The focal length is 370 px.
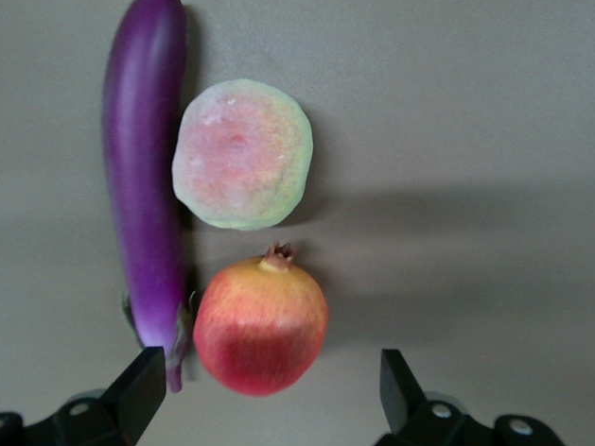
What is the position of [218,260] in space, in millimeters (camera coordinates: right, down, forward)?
(-54, 26, 251)

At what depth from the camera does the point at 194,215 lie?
246mm

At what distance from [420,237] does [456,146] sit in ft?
0.197

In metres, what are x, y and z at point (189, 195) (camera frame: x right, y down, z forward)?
(-0.052, -0.014, 0.178)

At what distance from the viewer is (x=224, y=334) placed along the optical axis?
0.619ft

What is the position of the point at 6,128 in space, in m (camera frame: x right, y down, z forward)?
(-0.194, -0.063, 0.244)

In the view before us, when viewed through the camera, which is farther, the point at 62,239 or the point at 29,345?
the point at 29,345

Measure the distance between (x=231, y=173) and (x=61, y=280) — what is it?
0.180 m

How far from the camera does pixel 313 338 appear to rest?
197mm

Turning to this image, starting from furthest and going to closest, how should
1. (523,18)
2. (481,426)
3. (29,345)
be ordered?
(29,345), (523,18), (481,426)

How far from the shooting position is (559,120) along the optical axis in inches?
8.33

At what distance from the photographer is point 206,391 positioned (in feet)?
0.897

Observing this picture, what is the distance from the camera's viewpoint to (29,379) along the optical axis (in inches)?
11.27

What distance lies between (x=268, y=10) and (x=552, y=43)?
16.4 cm

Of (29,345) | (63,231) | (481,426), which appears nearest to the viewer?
(481,426)

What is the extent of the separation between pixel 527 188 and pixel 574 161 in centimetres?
3.0

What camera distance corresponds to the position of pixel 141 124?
198 mm

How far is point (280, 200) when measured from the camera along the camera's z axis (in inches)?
7.15

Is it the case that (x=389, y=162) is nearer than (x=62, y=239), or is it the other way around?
(x=389, y=162)

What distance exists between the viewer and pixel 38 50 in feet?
0.757

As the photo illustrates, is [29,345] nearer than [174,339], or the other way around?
[174,339]

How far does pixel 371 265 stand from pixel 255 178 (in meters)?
0.108

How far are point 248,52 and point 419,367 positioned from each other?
236 millimetres
